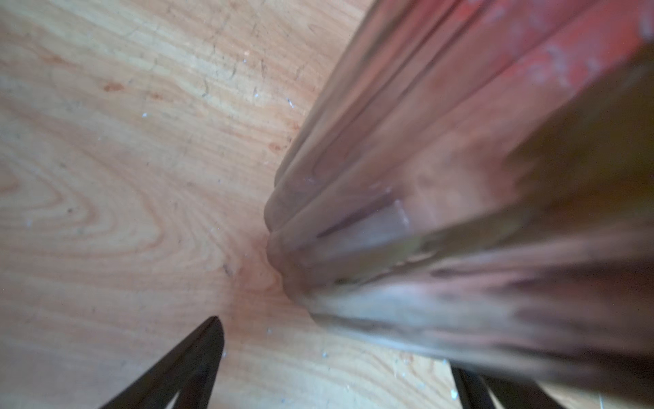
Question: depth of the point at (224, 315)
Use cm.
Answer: About 11.8 cm.

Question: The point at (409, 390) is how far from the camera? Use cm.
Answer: About 13.2 cm.

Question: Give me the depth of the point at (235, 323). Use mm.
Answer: About 119 mm.

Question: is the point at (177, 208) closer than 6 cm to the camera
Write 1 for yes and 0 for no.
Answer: 0

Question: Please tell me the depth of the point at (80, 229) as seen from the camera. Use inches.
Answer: About 4.4 in.

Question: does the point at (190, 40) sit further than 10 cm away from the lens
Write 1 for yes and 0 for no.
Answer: 1

